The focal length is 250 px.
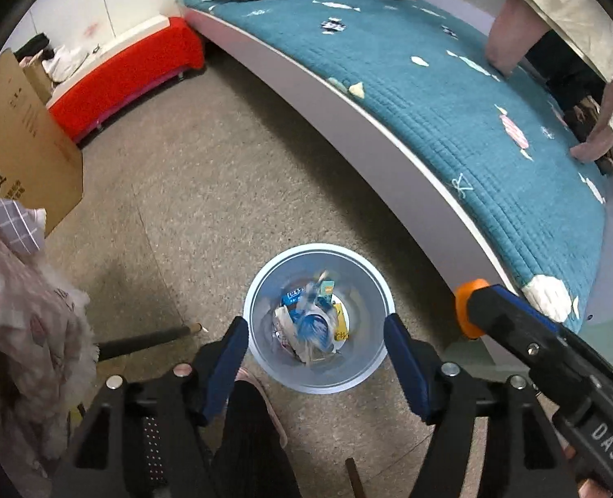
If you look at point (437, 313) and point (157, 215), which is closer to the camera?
point (437, 313)

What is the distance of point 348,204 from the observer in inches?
29.38

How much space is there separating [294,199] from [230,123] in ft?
1.447

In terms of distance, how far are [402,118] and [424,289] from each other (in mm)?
510

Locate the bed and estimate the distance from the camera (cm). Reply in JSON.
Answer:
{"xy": [456, 105], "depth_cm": 34.2}

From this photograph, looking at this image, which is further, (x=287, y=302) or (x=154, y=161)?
(x=154, y=161)

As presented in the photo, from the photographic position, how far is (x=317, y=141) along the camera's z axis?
0.826 meters

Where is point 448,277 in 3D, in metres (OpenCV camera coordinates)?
(0.245, 0.049, 0.382)

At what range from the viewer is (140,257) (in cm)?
66.8

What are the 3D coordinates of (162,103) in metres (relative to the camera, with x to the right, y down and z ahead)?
(-0.699, -0.705, 0.915)

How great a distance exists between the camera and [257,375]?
0.580 m

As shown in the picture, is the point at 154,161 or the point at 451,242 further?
the point at 154,161

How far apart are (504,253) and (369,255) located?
0.444 m

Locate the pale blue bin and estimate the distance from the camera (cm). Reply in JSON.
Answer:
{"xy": [256, 309], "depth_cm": 42.0}

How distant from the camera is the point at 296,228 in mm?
717

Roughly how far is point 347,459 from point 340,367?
345 mm

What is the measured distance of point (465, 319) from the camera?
0.320 ft

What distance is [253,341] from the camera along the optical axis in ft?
1.202

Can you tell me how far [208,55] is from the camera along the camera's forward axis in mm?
1059
